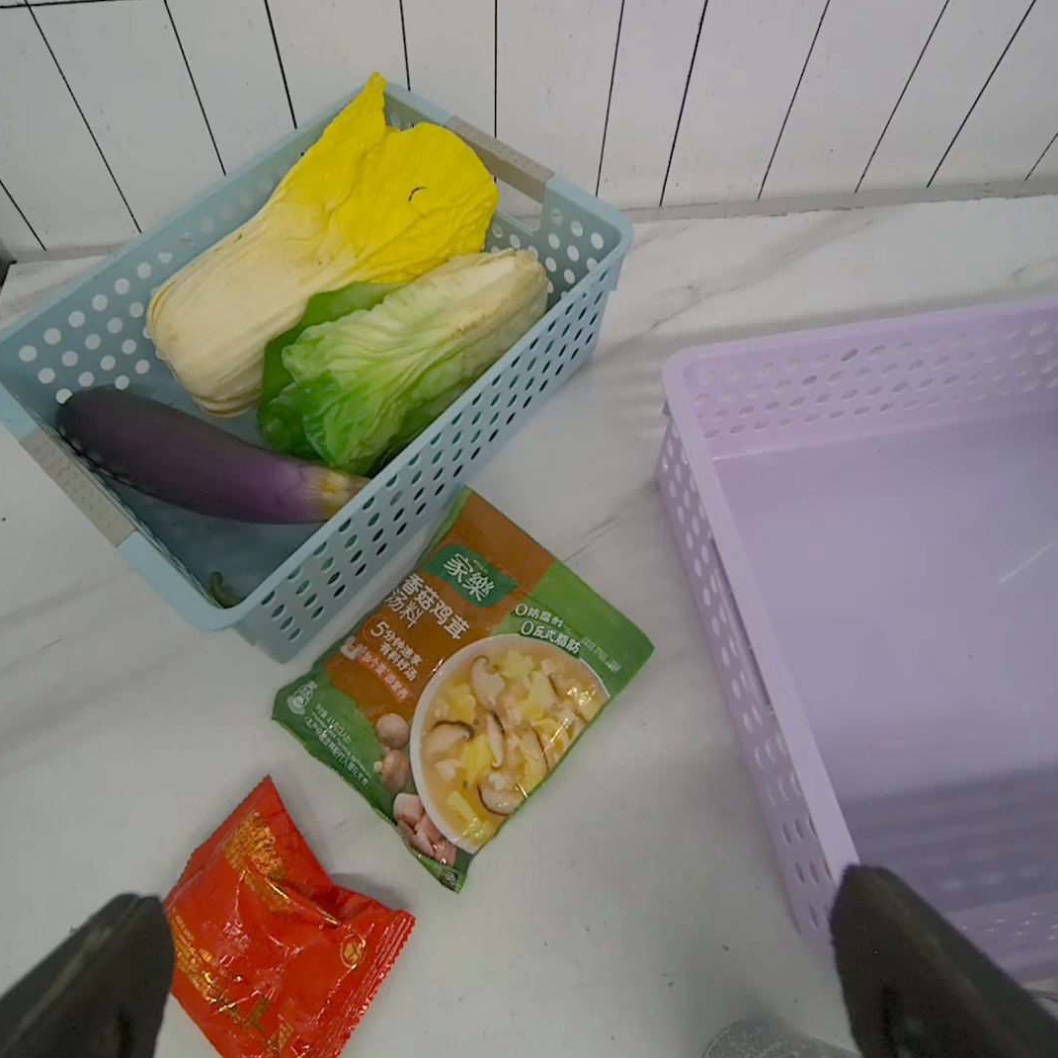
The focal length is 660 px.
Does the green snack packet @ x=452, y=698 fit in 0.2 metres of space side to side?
yes
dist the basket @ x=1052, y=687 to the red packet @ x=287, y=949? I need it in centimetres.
around 37.5 centimetres
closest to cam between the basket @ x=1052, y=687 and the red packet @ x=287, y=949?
the red packet
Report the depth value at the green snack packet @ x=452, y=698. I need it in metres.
around 0.322 metres
